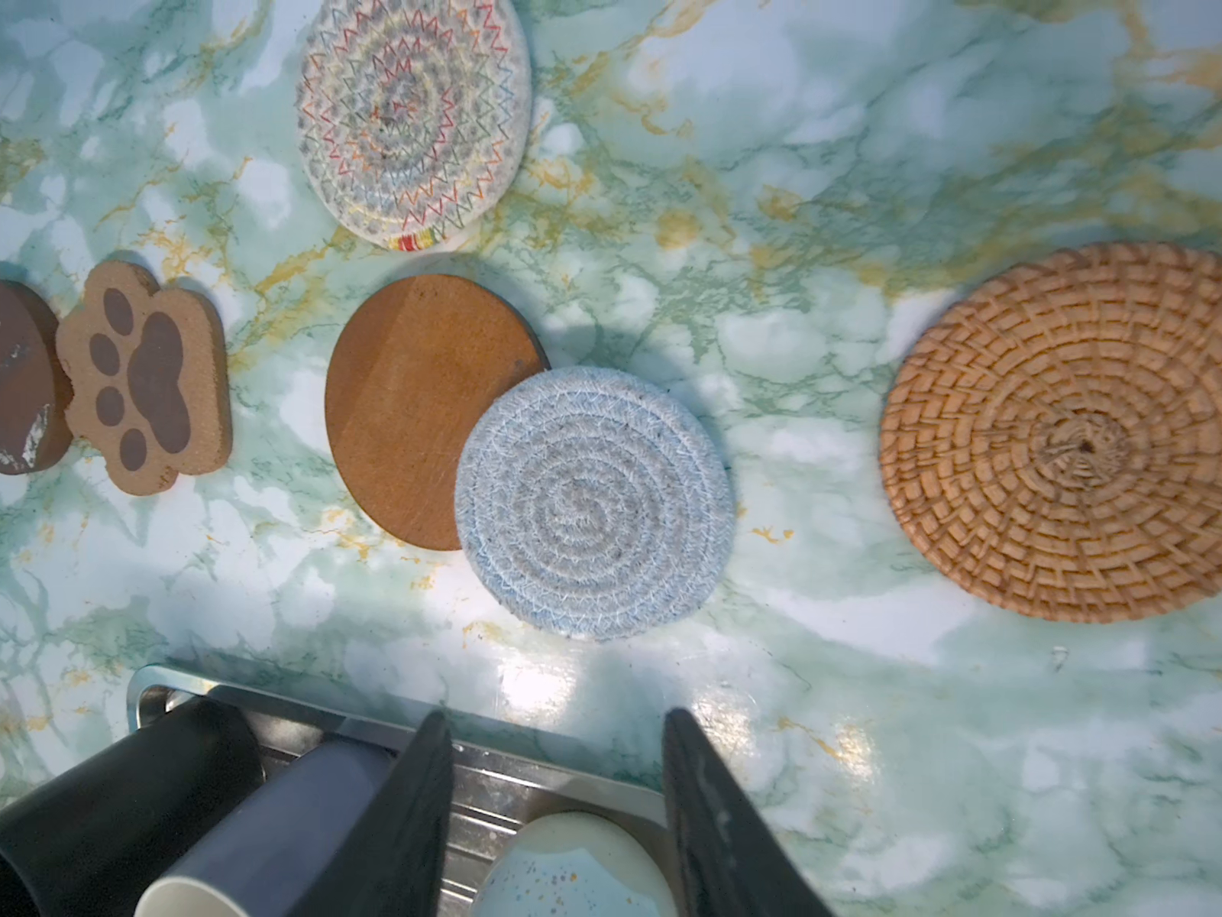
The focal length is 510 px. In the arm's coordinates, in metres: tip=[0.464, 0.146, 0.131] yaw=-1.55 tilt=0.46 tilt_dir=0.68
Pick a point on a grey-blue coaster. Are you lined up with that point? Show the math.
Grey-blue coaster: pixel (593, 498)
Spot straight below the gripper: (625, 559)
Offset right in the picture ~ -0.013 m
Offset up in the picture ~ 0.022 m
Picture right, in the arm's axes = (cos(yaw), sin(yaw)) = (cos(-1.55), sin(-1.55)) = (0.021, -1.000)
Picture up, in the arm's axes = (-sin(yaw), cos(yaw)) = (1.000, 0.021)
Move = offset right * picture right + offset up * picture up = -0.013 * (0.021, -1.000) + 0.022 * (1.000, 0.021) = (0.022, 0.013) m
New position = tip + move = (0.464, 0.146) + (0.022, 0.013) = (0.486, 0.159) m
Length of the move = sqrt(0.022**2 + 0.013**2) = 0.026 m
Lined up (within 0.02 m)? 0.026 >= 0.02, so no
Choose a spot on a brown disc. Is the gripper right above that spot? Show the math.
Brown disc: pixel (434, 348)
Spot straight below the gripper: (625, 559)
Offset right in the picture ~ -0.079 m
Offset up in the picture ~ 0.077 m
Picture right, in the arm's axes = (cos(yaw), sin(yaw)) = (cos(-1.55), sin(-1.55)) = (0.021, -1.000)
Picture up, in the arm's axes = (-sin(yaw), cos(yaw)) = (1.000, 0.021)
Move = offset right * picture right + offset up * picture up = -0.079 * (0.021, -1.000) + 0.077 * (1.000, 0.021) = (0.075, 0.081) m
New position = tip + move = (0.464, 0.146) + (0.075, 0.081) = (0.539, 0.227) m
Length of the move = sqrt(0.075**2 + 0.081**2) = 0.110 m
Lined up (within 0.02 m)? 0.110 >= 0.02, so no
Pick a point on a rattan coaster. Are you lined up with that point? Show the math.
Rattan coaster: pixel (1066, 472)
Spot straight below the gripper: (625, 559)
Offset right in the picture ~ 0.134 m
Offset up in the picture ~ 0.038 m
Picture right, in the arm's axes = (cos(yaw), sin(yaw)) = (cos(-1.55), sin(-1.55)) = (0.021, -1.000)
Picture up, in the arm's axes = (-sin(yaw), cos(yaw)) = (1.000, 0.021)
Move = offset right * picture right + offset up * picture up = 0.134 * (0.021, -1.000) + 0.038 * (1.000, 0.021) = (0.041, -0.133) m
New position = tip + move = (0.464, 0.146) + (0.041, -0.133) = (0.505, 0.013) m
Length of the move = sqrt(0.041**2 + (-0.133)**2) = 0.139 m
Lined up (within 0.02 m)? 0.139 >= 0.02, so no
